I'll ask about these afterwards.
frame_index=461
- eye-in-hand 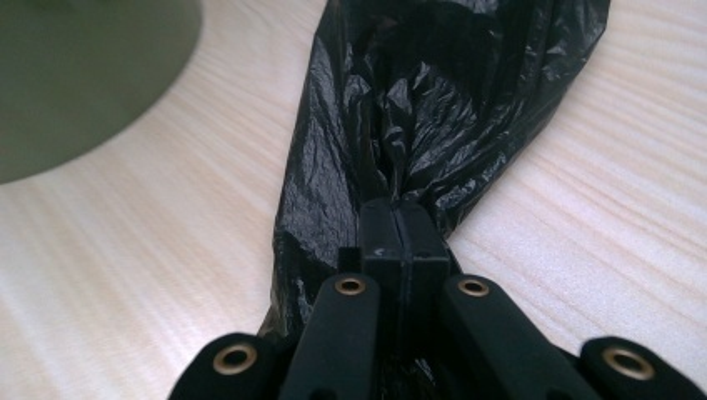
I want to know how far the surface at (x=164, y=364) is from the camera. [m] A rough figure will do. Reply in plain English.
The surface at (x=164, y=364) sits about 0.11 meters away.
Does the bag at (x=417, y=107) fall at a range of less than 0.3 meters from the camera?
yes
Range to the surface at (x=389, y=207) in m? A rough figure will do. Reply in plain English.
It's 0.09 meters away.
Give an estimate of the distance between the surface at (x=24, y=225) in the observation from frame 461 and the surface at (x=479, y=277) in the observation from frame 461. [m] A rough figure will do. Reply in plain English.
0.16 meters or so.
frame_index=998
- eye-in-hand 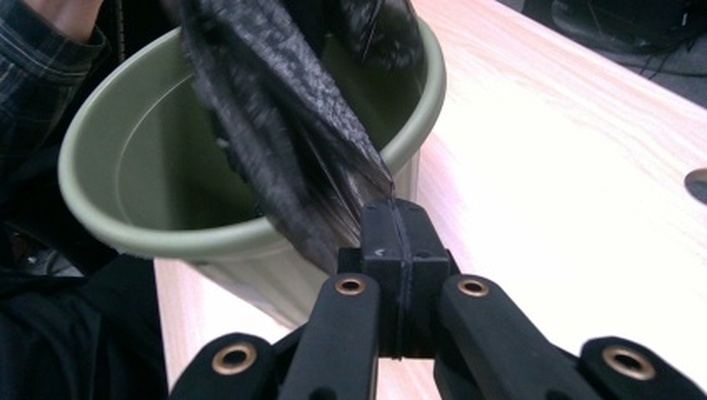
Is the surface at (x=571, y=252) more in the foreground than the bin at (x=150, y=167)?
no
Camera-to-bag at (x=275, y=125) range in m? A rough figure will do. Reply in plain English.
It's about 0.14 meters away.
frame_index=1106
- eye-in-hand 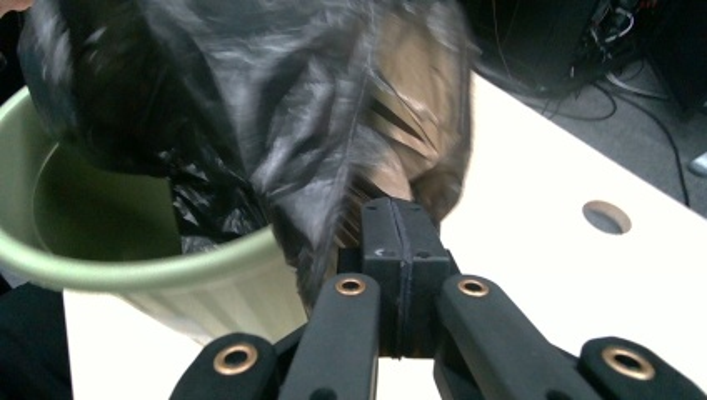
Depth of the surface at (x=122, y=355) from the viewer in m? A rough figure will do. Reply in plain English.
Roughly 0.30 meters.
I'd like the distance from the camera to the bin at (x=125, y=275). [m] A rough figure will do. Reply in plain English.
It's about 0.14 meters away.
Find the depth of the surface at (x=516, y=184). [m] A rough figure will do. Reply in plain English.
Its depth is about 0.43 meters.
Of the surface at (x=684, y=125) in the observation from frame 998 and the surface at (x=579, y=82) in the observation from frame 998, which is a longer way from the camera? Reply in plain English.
The surface at (x=579, y=82) in the observation from frame 998 is farther.
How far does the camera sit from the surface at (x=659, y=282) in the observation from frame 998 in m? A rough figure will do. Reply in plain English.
Approximately 0.29 meters.
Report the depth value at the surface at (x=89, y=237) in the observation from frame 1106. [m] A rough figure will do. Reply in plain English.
Around 0.22 meters.
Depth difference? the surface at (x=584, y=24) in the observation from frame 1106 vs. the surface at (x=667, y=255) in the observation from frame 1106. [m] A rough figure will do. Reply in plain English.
Estimated 1.05 meters.
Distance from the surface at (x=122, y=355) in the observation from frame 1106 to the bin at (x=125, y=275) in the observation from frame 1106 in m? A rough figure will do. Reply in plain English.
It comes to 0.22 meters.
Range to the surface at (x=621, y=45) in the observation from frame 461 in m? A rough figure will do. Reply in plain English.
Roughly 0.16 meters from the viewpoint.
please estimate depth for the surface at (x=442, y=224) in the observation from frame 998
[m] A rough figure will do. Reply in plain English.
The camera is 0.36 meters from the surface at (x=442, y=224) in the observation from frame 998.
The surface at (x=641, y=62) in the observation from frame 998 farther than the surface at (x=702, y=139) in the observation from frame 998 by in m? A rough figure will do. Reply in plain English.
It's 1.07 meters farther away.
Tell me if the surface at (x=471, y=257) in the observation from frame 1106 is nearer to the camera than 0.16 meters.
no
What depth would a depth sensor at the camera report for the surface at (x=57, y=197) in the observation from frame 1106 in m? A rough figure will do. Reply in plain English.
0.21 meters, roughly.
